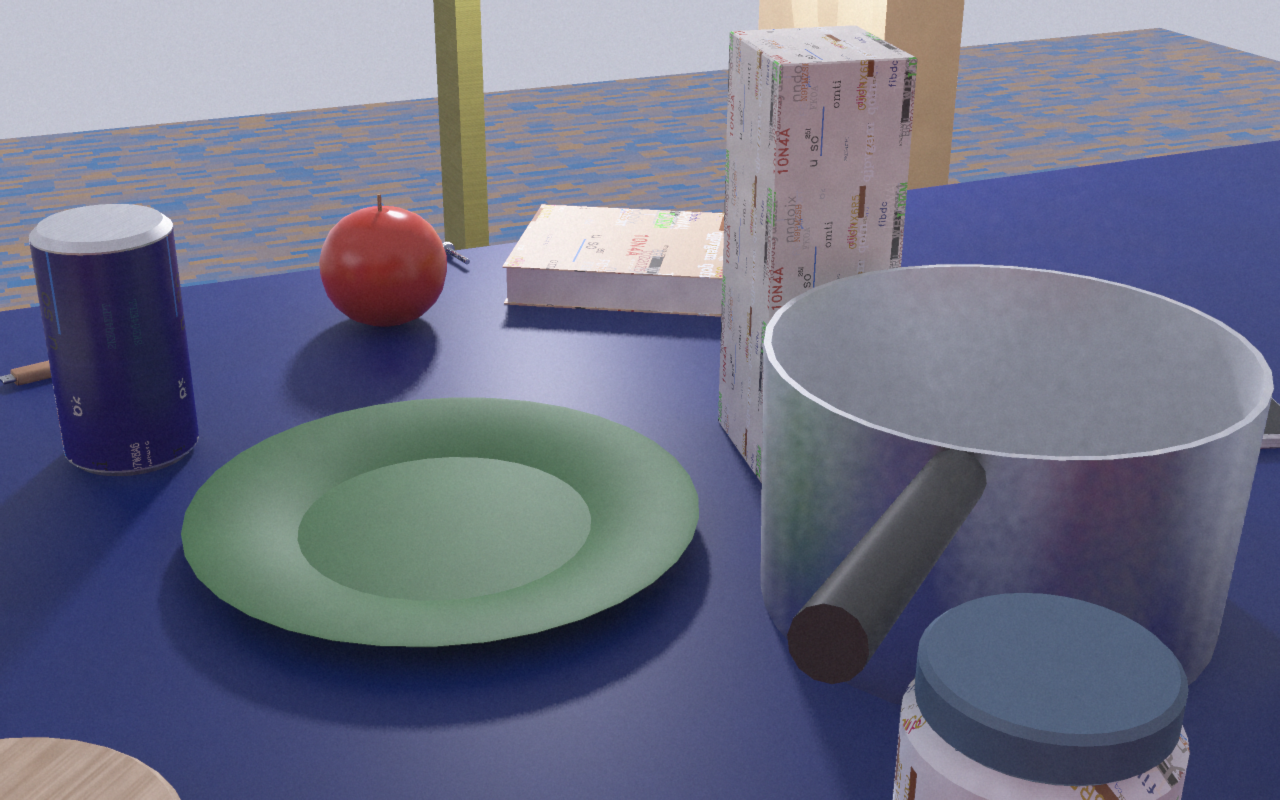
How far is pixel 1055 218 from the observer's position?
1.16 metres

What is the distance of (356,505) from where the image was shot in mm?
743

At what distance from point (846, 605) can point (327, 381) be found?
0.54 m

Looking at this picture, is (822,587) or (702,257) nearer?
(822,587)

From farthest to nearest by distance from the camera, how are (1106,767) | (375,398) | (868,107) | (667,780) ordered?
1. (375,398)
2. (868,107)
3. (667,780)
4. (1106,767)

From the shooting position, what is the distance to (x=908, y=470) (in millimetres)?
565

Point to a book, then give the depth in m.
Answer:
(619, 261), 0.991 m

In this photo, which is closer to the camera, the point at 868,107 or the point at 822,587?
the point at 822,587

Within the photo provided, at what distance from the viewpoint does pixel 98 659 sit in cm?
63.3

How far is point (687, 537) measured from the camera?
0.70 m

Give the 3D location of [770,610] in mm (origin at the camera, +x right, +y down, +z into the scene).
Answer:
(55, 89, 664)

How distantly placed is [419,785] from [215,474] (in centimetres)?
24.6

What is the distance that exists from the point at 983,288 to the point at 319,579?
1.077 ft

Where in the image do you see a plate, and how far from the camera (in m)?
(440, 521), 0.730 m

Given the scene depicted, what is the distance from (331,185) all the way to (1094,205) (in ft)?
11.40

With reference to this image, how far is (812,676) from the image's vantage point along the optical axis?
1.341 feet

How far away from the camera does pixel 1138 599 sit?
1.895ft

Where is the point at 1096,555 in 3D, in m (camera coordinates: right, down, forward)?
(0.164, 0.056, 0.563)

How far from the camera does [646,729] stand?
0.59 metres
